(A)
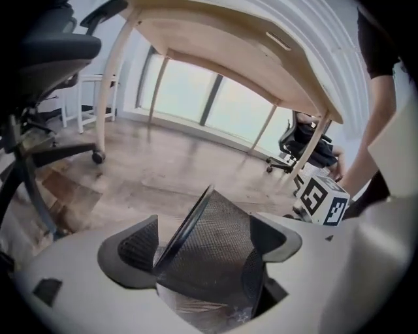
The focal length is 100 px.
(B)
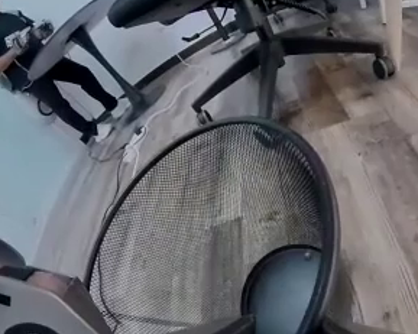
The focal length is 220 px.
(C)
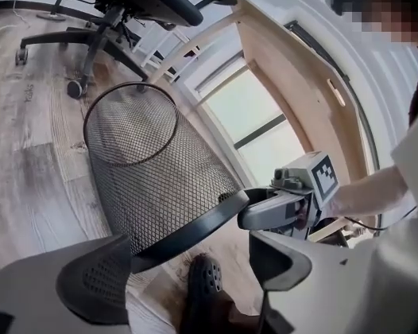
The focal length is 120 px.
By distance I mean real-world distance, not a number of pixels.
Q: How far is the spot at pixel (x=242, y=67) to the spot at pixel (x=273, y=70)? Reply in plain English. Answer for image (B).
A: Roughly 15.2 centimeters in a straight line.
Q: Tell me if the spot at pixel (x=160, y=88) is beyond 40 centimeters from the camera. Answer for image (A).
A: yes
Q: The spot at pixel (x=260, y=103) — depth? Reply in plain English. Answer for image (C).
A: Roughly 129.9 centimeters.
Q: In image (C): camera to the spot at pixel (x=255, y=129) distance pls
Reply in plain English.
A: The spot at pixel (x=255, y=129) sits about 139.1 centimeters away.
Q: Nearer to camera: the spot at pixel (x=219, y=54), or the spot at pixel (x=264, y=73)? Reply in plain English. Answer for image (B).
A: The spot at pixel (x=264, y=73) is the nearer one.
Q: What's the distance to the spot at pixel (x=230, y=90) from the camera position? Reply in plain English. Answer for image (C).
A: About 138.8 centimeters from the camera.
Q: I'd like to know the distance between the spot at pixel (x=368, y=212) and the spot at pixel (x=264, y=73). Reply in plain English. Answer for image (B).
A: Close to 46.6 centimeters.
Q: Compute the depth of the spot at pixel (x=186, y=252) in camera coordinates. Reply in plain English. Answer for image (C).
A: That's 32.3 centimeters.
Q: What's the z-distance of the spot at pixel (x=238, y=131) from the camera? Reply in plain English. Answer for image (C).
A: Around 146.5 centimeters.
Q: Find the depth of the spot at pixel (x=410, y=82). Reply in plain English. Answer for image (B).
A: Looks like 42.7 centimeters.
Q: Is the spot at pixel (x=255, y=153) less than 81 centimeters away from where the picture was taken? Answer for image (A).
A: no
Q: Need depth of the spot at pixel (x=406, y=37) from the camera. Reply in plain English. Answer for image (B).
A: Maybe 57.5 centimeters.
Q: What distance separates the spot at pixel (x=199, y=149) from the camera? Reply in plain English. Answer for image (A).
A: The camera is 81.1 centimeters from the spot at pixel (x=199, y=149).
